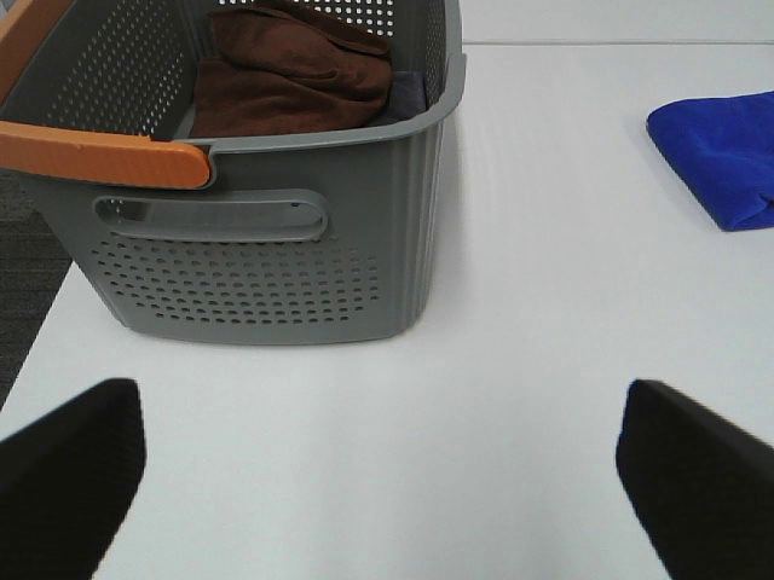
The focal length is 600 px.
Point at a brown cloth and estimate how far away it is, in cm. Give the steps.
Position in the image: (296, 73)
Edges: (198, 68), (391, 68)
Size in the image = 391 - 198 = 193 px
True size ~ 21.3 cm
Depth = focal length * true size / size in the image = 600 * 21.3 / 193 = 66.2 cm
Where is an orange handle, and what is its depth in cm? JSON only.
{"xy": [97, 155], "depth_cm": 30.8}
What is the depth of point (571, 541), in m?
0.366
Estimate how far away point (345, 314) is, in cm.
42.6
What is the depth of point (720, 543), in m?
0.090
